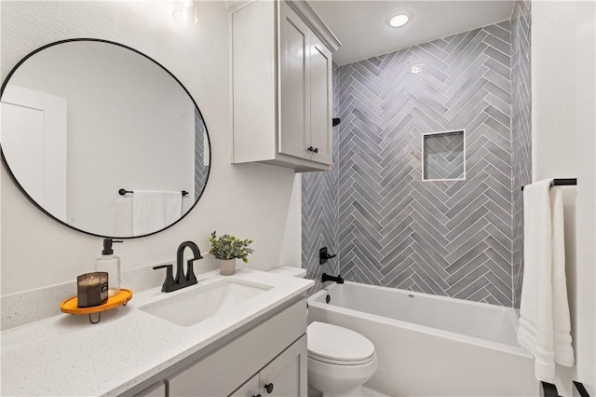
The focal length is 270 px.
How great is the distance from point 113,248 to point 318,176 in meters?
1.85

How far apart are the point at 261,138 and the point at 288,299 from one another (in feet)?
2.80

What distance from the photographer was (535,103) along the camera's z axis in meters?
1.61

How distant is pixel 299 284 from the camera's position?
48.5 inches

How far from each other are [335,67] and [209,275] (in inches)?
103

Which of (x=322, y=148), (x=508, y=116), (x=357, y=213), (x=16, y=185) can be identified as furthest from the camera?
(x=357, y=213)

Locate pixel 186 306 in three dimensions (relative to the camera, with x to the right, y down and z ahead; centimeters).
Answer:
(-48, 46, 117)

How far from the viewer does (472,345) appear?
1.66 m

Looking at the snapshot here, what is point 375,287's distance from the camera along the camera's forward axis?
2730mm

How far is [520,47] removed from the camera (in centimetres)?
197

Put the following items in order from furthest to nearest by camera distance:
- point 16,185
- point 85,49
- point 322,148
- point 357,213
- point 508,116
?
point 357,213, point 508,116, point 322,148, point 85,49, point 16,185

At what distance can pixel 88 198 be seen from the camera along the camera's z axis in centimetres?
102

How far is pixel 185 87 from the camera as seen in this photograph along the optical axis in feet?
4.53

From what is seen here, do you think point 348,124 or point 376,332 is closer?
point 376,332

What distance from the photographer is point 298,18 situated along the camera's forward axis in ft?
5.20

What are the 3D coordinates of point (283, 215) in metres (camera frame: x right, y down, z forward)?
(-0.11, 0.13, 2.03)

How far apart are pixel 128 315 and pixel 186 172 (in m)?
0.70

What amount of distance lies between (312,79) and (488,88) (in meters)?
1.66

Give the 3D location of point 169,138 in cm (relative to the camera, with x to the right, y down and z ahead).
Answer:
(-63, -29, 132)

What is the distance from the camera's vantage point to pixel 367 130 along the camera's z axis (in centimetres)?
288

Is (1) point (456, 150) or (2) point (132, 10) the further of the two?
(1) point (456, 150)

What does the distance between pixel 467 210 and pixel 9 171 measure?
9.47ft

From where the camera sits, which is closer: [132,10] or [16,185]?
[16,185]
